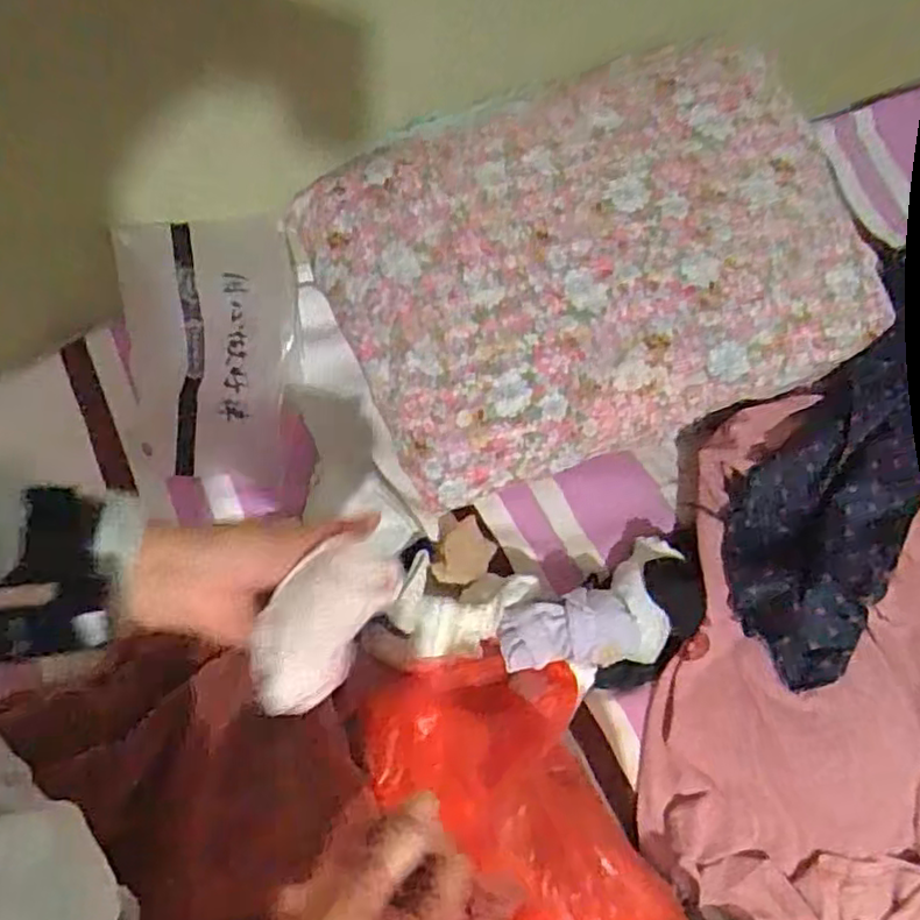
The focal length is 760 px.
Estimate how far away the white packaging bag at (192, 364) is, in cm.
66.3
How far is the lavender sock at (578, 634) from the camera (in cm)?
60.1
